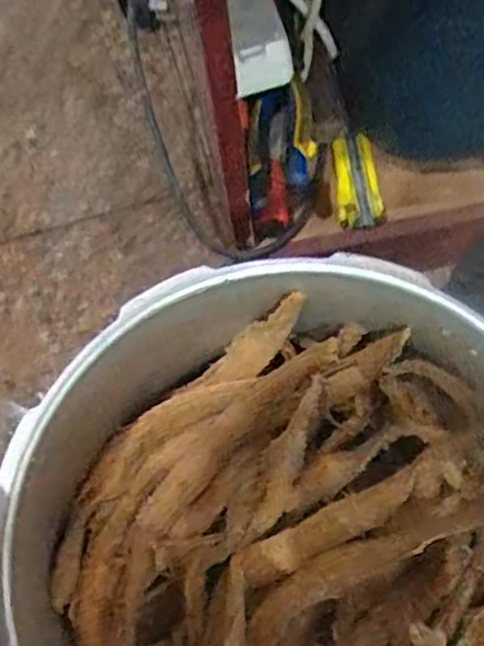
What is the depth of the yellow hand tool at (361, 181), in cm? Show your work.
Edge pixels: (343, 133), (363, 229)
Physical size across the view ≈ 8.1 cm
Apparent size = √((363 - 343)² + (229 - 133)²) = 98 px
Focal length ≈ 660 px
Distance from the camera = focal length · physical size / apparent size = 660 · 8.1 / 98 = 54.6 cm
